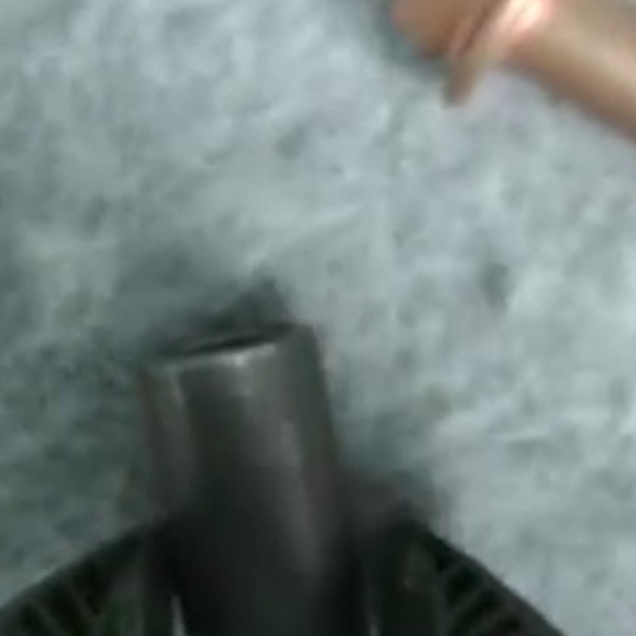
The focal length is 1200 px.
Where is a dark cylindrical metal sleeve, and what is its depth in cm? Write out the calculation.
Location: (259, 538)
Endpoints: (166, 538), (347, 506)
Span in pixels = √((347 − 166)² + (538 − 506)²) = 184 px
Actual span ≈ 1.7 cm
Depth = focal length × actual span / span in pixels = 1200 × 1.7 / 184 = 11.1 cm
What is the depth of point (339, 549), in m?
0.109
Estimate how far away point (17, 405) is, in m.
0.119
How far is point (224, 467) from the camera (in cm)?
10.4
